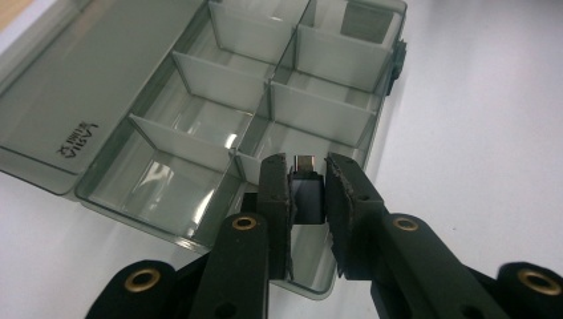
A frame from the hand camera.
**How far would I have to move to get from point 364,27 to point 8,182 in a straight line, in cm? Roughly is fine. Write numbers in words.**
Twenty-seven centimetres.

**Depth comparison between point 121,44 and point 175,52: which is farther?**
Point 121,44.

**how far apart point 49,122 and point 121,44
[cm] Roughly is fine. Write numbers in words.**
Eight centimetres.

